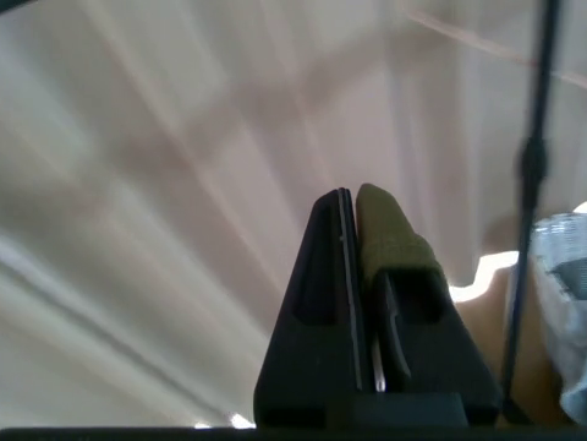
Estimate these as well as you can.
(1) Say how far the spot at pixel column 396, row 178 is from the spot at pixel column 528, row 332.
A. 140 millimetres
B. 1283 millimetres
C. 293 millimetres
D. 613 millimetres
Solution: D.
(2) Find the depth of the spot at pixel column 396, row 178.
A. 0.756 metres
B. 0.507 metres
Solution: A.
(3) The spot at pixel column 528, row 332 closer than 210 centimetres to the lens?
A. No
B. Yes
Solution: B.
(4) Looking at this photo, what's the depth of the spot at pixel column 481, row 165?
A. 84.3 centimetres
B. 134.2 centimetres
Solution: A.
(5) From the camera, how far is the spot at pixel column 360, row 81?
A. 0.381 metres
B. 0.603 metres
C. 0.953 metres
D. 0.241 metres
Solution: B.
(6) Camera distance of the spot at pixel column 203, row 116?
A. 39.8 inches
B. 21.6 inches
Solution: B.
